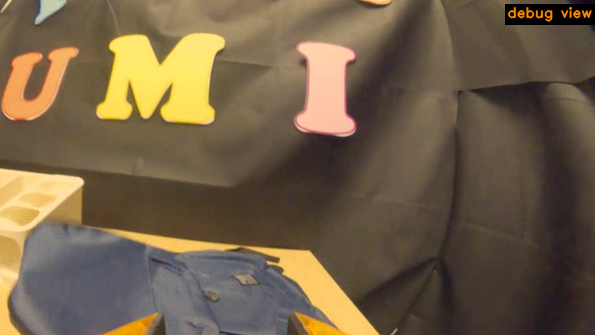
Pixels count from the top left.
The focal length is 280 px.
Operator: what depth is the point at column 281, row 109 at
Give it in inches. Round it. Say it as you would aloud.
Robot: Twenty-eight inches
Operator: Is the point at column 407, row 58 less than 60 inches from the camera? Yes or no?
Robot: Yes
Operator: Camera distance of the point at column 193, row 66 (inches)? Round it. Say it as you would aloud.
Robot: Twenty-seven inches
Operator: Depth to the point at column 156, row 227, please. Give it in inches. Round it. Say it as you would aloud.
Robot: Twenty-seven inches
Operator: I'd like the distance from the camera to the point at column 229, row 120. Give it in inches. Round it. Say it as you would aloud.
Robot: Twenty-eight inches
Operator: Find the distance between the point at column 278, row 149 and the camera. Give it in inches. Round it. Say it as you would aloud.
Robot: Twenty-eight inches
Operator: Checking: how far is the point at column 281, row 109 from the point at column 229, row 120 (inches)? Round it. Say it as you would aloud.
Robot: Five inches
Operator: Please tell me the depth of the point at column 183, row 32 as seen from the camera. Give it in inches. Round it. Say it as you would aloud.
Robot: Twenty-seven inches
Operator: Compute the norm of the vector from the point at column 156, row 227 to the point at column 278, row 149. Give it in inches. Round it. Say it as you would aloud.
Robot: Sixteen inches
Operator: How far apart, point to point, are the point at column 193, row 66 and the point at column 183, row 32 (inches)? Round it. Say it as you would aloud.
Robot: Six inches
